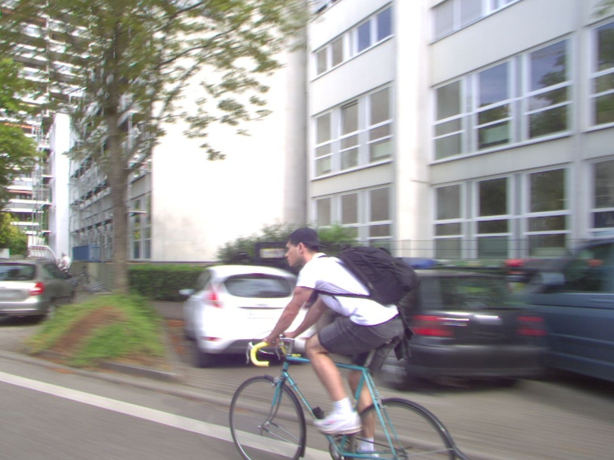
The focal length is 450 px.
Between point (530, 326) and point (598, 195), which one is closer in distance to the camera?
point (530, 326)

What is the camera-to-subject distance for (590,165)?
13.7 m

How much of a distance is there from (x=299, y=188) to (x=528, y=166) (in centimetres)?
1111

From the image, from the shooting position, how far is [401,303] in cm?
268

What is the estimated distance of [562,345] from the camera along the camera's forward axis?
5870 mm

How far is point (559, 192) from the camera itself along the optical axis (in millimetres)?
16767

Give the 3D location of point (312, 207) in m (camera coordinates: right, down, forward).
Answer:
(0.23, -1.02, 21.66)

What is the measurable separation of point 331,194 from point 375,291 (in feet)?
58.7

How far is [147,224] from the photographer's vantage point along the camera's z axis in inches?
789

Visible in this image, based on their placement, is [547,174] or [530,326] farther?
[547,174]

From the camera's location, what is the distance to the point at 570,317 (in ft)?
18.9

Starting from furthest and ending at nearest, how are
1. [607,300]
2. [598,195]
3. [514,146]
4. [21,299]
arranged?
[514,146] → [598,195] → [21,299] → [607,300]

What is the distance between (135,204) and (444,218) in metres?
14.2

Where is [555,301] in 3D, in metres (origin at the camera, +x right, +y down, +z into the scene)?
(3.19, 0.89, 6.04)

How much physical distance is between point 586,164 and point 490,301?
1065cm

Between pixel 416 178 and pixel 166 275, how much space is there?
989 centimetres

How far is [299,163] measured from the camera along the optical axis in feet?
76.6

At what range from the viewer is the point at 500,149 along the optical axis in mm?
15830

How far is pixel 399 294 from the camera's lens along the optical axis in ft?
8.96

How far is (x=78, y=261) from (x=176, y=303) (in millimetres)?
15437

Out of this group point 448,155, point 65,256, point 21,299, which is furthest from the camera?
point 65,256

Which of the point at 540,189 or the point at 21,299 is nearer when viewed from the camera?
the point at 21,299

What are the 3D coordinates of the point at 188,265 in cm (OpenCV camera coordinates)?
(-465, 134, 1744)
